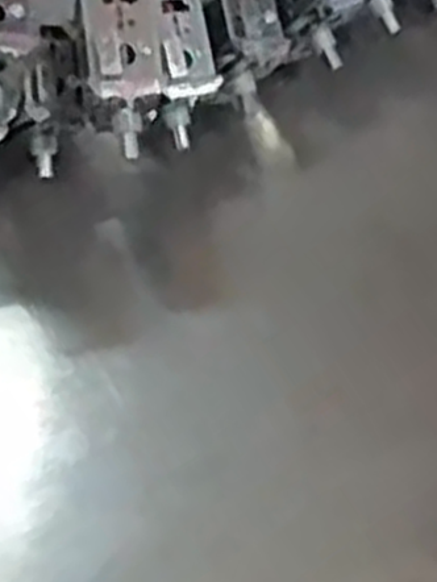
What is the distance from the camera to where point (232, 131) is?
405 millimetres

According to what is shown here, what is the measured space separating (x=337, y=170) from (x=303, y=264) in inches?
1.91

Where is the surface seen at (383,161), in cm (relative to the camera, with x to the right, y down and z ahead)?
(6.5, -5.0, 40.1)

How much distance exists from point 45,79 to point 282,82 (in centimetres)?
10.2

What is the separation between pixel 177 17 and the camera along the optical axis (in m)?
0.364

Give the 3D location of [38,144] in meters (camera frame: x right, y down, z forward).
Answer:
(-0.064, -0.052, 0.373)

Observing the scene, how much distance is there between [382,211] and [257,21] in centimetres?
8.2

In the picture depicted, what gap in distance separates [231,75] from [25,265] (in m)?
0.106

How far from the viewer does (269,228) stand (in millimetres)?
374

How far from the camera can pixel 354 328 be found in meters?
0.348

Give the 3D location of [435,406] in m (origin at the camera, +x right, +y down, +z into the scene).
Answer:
(0.073, 0.039, 0.332)

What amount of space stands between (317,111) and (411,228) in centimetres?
6.3

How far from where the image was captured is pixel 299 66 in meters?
0.415

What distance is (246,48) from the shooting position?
14.43 inches

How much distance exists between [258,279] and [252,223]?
0.083 ft

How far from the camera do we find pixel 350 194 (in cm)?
38.8

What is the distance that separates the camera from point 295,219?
1.239ft

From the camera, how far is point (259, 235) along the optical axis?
37.2 centimetres
